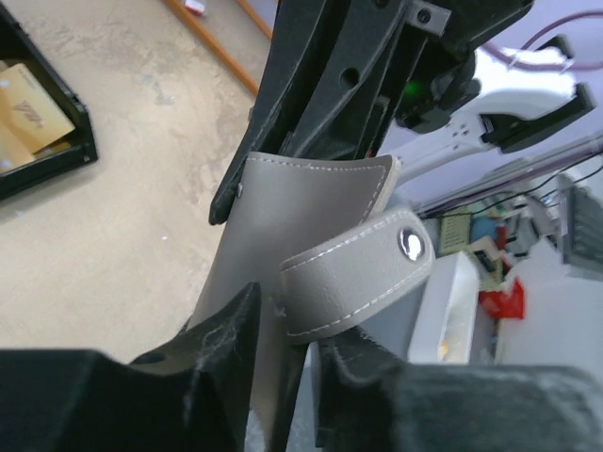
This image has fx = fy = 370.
### which of the point at column 289, row 176 and the point at column 569, row 180 does the camera see from farther away
point at column 569, row 180

### Is the point at column 505, row 63 located more distant from the camera compared to the point at column 400, row 48?
Yes

### Pick the farther one: the point at column 378, row 40 or the point at column 100, row 308.
point at column 100, row 308

### Between the point at column 100, row 308 and the point at column 400, row 48, how far is it? (Unit: cm) No need to be exact. Number only.
42

### distance from the point at column 175, row 219 to the point at column 569, row 180? (Unit: cm) No need to be exact. Number only.
71

### What depth would a depth sensor at the camera report for the point at column 175, row 219? (Unit: cm) No need to be exact. Number only.
53

